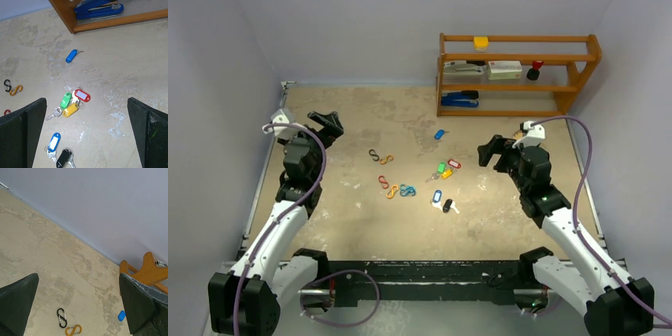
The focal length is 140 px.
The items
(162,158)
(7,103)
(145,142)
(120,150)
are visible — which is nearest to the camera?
(162,158)

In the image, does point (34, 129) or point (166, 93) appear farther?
point (166, 93)

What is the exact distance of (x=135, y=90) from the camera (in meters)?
0.32

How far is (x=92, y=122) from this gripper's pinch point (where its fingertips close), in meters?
0.20

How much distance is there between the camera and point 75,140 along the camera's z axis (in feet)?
1.10

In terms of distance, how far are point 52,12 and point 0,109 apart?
0.41m

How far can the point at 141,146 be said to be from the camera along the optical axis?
11.1 cm

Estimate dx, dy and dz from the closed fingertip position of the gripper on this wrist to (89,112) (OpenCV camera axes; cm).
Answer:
(1.2, 5.3, 19.7)

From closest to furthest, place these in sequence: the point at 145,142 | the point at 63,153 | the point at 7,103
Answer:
1. the point at 145,142
2. the point at 63,153
3. the point at 7,103

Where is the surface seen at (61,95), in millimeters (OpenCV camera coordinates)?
(-63, 33, 393)

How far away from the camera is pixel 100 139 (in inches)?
12.37

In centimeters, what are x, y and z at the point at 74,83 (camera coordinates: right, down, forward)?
(-2.7, -0.1, 39.2)

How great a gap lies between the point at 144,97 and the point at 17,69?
42.9cm

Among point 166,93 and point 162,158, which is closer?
point 162,158

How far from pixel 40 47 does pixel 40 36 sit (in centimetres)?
5.1

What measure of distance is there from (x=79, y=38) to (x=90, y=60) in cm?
9.7

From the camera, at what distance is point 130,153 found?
282 millimetres

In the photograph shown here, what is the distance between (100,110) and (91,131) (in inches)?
2.14

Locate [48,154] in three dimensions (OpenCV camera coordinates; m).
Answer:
(-0.089, 0.177, 0.345)

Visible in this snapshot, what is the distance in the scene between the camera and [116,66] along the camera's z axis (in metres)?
0.36

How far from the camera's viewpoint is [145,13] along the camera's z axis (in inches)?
14.43

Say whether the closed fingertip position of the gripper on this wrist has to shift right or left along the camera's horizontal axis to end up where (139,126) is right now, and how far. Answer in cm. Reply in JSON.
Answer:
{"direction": "right", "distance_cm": 4.4}

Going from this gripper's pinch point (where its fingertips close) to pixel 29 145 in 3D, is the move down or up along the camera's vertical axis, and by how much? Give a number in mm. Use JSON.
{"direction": "down", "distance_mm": 30}

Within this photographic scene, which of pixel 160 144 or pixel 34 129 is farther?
pixel 34 129

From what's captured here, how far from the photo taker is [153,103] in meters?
0.30

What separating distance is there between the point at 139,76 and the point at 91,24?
0.699ft

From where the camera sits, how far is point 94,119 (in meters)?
0.34
